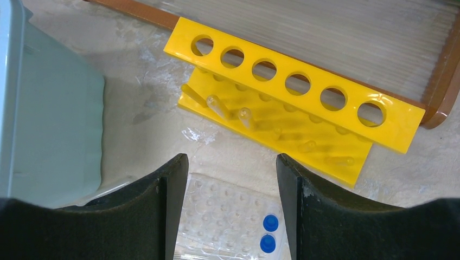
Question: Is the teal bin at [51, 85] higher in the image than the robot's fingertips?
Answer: Yes.

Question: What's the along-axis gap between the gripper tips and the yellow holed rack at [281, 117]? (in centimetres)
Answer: 10.4cm in the pointing direction.

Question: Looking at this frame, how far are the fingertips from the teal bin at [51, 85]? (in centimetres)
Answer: It's 20.5cm.

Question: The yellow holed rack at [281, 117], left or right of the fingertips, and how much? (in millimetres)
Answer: It comes to 57mm to the right.

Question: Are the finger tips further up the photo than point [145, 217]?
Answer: Yes.

